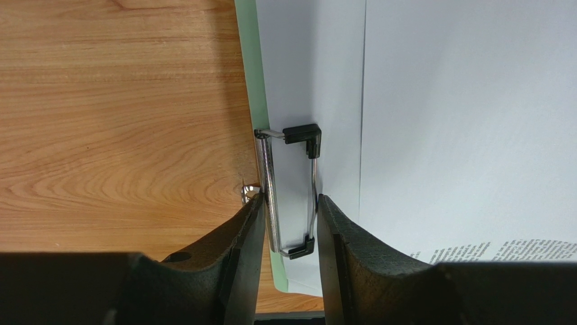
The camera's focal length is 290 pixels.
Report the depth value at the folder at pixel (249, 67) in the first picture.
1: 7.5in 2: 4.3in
2
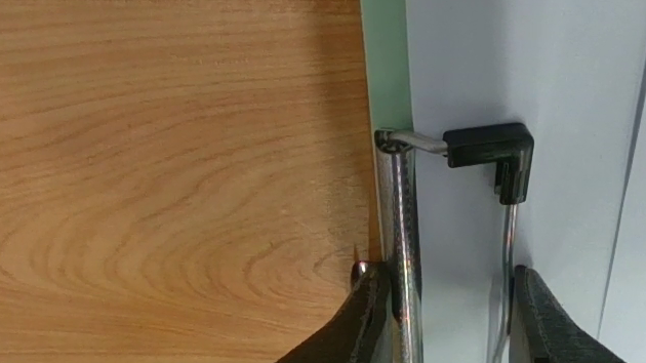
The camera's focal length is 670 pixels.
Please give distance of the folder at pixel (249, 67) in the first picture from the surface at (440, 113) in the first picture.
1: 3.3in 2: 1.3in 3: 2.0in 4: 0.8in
1
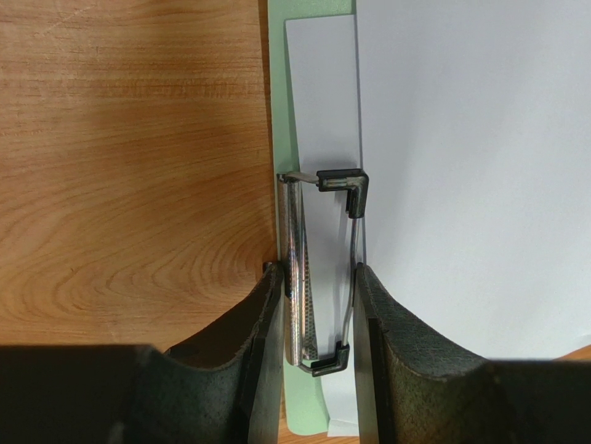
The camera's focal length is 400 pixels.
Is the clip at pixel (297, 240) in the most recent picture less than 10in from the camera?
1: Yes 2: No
1
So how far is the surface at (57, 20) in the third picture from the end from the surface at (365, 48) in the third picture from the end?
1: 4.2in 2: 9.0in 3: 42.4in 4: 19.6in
1
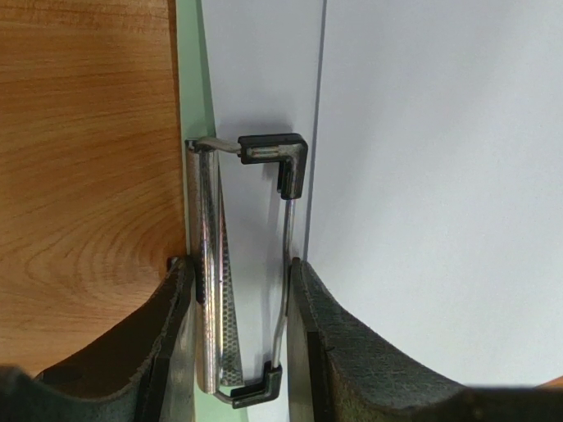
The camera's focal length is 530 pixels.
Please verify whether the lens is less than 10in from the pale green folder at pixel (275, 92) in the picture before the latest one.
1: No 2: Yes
2
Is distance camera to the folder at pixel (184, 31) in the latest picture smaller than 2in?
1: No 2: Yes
1
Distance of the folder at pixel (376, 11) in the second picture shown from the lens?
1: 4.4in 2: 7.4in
1
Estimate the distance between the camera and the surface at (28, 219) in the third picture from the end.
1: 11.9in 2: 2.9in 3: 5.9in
3
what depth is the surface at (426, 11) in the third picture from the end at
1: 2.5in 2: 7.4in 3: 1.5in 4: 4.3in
4
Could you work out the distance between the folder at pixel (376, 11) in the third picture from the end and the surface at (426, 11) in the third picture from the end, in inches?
0.3in
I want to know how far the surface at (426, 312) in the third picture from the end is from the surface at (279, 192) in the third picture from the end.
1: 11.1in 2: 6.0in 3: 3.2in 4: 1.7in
4
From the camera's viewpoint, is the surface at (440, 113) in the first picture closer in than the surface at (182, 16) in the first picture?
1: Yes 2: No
2
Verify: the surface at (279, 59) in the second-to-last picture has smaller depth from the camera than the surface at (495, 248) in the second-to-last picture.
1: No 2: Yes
2
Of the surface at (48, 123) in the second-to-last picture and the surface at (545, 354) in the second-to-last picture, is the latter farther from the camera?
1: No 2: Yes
2
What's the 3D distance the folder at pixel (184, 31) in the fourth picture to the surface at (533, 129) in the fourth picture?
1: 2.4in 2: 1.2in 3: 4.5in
3
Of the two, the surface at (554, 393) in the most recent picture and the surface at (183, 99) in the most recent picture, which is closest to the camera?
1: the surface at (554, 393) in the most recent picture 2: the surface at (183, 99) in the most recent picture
1
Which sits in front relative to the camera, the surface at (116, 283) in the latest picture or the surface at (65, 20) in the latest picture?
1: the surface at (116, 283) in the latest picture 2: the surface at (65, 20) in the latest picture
2
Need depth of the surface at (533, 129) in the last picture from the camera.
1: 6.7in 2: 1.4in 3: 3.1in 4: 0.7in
1
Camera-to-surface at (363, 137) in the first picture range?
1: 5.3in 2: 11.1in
1
